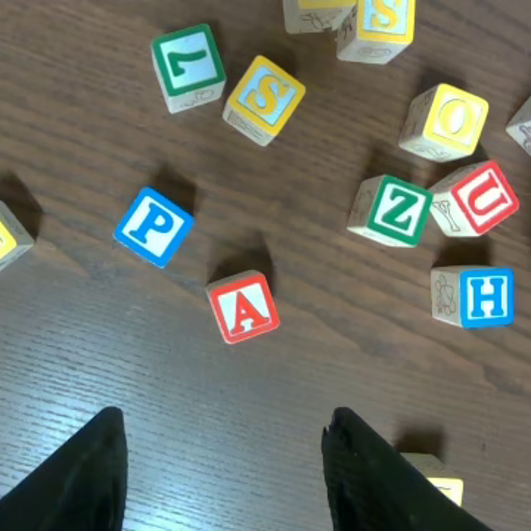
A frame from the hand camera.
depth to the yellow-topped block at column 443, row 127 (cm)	24.7
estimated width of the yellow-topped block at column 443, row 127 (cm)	3.9
